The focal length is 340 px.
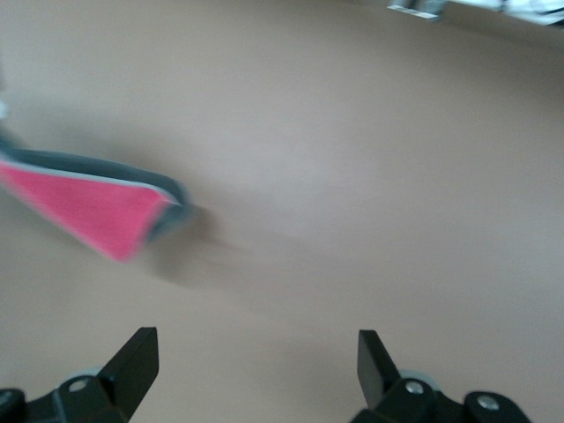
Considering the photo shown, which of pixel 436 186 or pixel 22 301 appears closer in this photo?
pixel 436 186

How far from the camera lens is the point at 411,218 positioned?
1.769ft

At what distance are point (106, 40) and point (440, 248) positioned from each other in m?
0.69

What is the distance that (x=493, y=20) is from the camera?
0.55 meters

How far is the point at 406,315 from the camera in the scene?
0.53m

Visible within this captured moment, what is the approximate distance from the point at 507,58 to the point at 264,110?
0.40 metres

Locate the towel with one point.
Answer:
(88, 198)

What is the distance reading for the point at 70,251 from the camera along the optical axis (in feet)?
1.95

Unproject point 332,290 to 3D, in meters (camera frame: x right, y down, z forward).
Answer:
(0.077, 0.124, 0.545)

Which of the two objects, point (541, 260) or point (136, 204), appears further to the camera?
point (541, 260)

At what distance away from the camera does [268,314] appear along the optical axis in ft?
1.81

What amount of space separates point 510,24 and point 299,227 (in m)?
0.47

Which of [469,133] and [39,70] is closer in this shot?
[469,133]

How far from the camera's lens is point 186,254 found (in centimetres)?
57.6

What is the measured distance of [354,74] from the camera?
22.34 inches

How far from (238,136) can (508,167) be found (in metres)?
0.44

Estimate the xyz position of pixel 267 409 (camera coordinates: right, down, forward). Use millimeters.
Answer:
(-27, 314, 541)

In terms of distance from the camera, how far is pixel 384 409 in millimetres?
93
